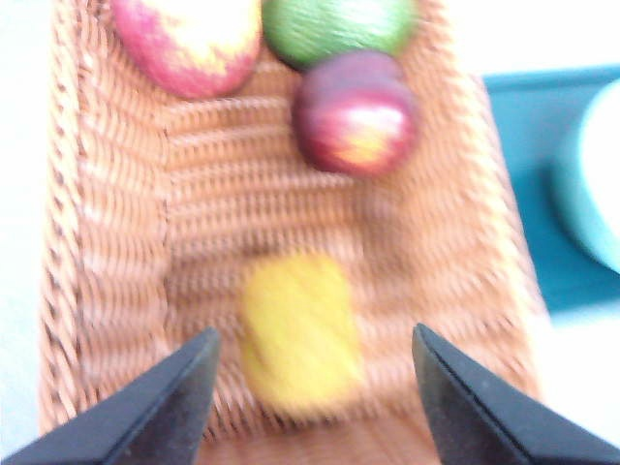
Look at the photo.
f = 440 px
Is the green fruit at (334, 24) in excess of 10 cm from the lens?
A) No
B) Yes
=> B
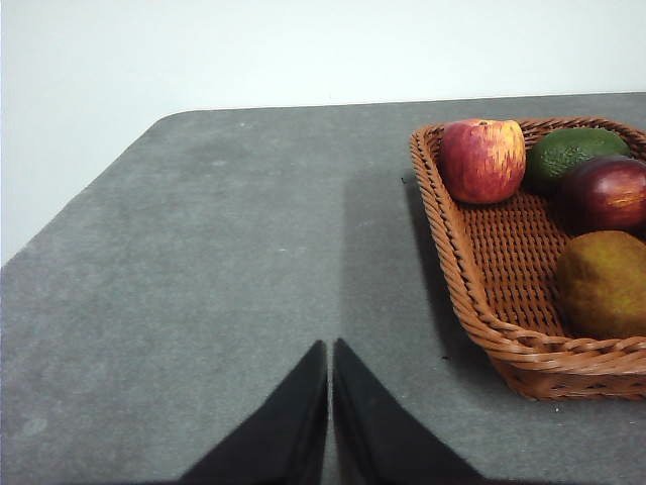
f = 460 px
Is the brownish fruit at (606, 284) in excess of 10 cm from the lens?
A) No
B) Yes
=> B
